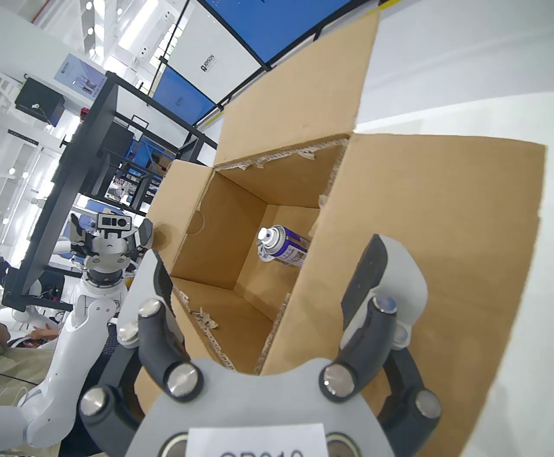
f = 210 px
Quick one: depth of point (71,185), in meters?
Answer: Approximately 0.702 m
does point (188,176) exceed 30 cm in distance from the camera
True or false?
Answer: True
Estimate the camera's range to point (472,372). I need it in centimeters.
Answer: Approximately 9.2 cm
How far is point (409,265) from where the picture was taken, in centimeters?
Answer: Approximately 8.0 cm
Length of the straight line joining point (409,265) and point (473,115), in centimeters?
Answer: Approximately 29.9 cm
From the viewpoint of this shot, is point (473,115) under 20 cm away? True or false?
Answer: False
